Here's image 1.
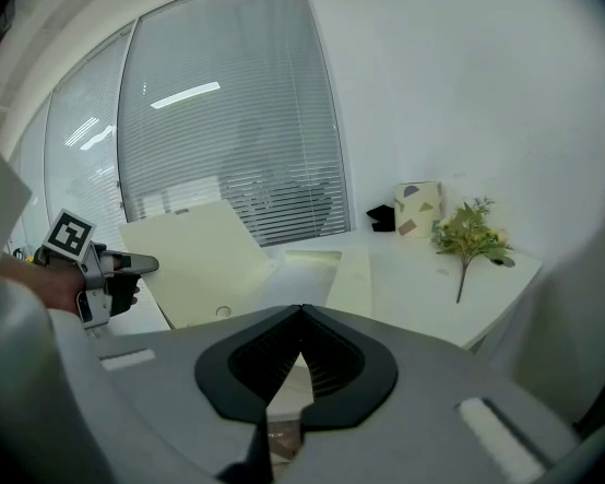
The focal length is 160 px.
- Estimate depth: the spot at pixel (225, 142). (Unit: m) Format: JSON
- {"answer_m": 0.582}
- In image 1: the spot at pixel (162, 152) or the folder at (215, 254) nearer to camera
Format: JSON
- {"answer": "folder at (215, 254)"}
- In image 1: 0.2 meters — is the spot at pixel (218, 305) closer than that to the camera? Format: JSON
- {"answer": false}
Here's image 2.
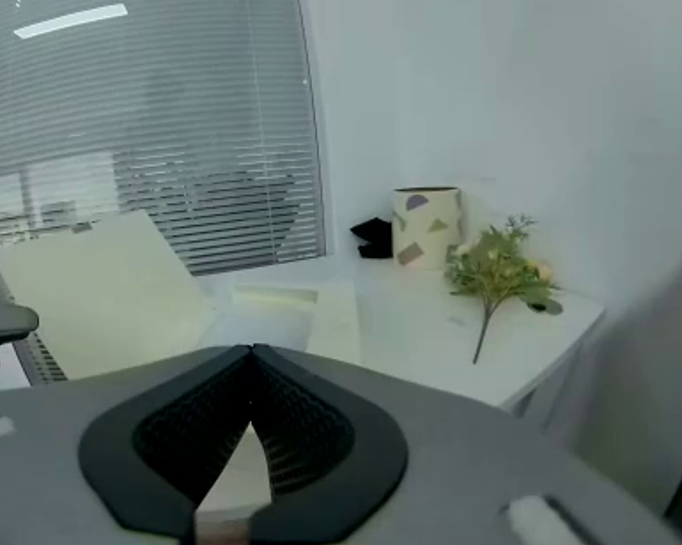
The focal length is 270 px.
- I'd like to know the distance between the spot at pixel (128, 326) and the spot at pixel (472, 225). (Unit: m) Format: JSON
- {"answer_m": 0.747}
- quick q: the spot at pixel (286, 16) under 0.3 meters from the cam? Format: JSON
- {"answer": false}
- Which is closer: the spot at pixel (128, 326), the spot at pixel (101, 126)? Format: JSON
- {"answer": "spot at pixel (128, 326)"}
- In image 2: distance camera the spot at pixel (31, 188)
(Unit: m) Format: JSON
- {"answer_m": 0.389}
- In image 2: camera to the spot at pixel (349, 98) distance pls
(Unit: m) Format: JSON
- {"answer_m": 0.678}
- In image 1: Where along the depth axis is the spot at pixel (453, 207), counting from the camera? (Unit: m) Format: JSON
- {"answer_m": 0.432}
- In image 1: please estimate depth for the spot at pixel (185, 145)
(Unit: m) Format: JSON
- {"answer_m": 0.561}
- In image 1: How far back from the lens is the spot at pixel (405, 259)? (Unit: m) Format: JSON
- {"answer_m": 0.389}
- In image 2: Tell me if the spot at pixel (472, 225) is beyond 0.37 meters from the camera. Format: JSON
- {"answer": true}
